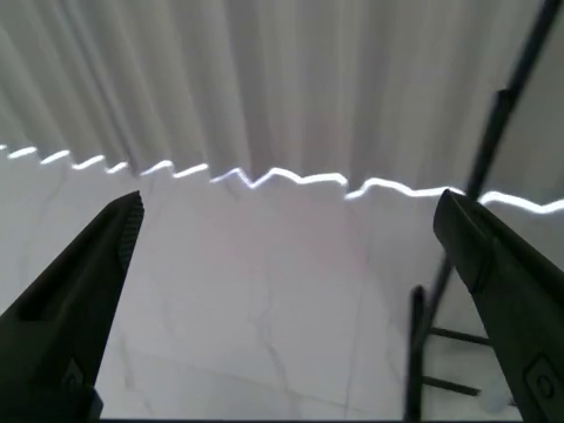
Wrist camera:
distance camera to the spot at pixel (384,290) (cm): 114.4
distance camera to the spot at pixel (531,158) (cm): 119.8
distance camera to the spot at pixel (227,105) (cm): 132.3
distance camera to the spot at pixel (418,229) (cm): 130.4
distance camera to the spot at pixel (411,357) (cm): 98.0
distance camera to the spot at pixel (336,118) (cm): 126.6
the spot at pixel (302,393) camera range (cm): 95.3
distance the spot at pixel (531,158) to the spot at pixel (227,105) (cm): 98.0
